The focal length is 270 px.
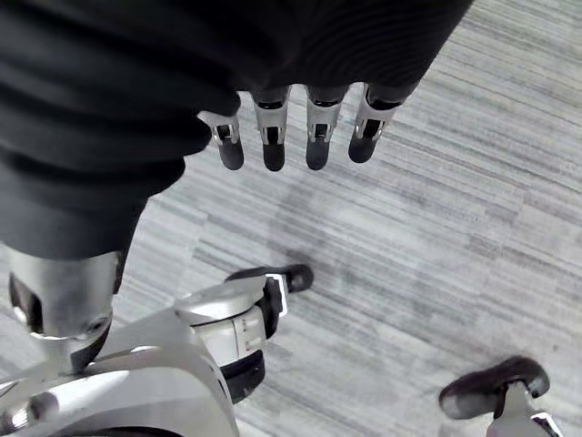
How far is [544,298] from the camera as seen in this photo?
1.591 ft

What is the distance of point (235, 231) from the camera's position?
562mm

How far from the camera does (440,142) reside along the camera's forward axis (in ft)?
1.639

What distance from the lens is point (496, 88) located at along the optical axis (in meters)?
0.485

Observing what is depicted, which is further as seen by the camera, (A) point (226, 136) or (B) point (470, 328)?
(B) point (470, 328)

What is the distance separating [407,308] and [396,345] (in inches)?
3.02

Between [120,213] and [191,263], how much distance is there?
0.541 metres

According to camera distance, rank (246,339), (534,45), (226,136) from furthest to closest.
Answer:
(534,45), (246,339), (226,136)

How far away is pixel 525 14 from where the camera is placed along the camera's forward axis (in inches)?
18.57

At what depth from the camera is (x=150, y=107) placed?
0.046 metres

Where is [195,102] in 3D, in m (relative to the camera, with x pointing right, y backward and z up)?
(-0.016, -0.050, 0.023)

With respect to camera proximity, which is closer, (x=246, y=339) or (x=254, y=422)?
(x=246, y=339)

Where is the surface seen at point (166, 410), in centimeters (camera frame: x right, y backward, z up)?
(-5.7, -13.1, -8.8)

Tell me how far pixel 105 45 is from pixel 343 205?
20.55 inches

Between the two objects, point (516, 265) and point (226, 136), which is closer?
point (226, 136)

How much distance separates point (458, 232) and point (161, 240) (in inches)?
23.05

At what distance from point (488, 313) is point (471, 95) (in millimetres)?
399

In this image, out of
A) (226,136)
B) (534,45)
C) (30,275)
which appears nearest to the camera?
(30,275)

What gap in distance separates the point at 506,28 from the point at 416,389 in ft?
2.260

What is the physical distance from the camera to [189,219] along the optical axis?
57.4 cm

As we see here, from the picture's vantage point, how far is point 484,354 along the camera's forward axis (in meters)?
0.509

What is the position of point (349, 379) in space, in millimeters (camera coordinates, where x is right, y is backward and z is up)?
(130, -540, -298)

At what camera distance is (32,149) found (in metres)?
0.044
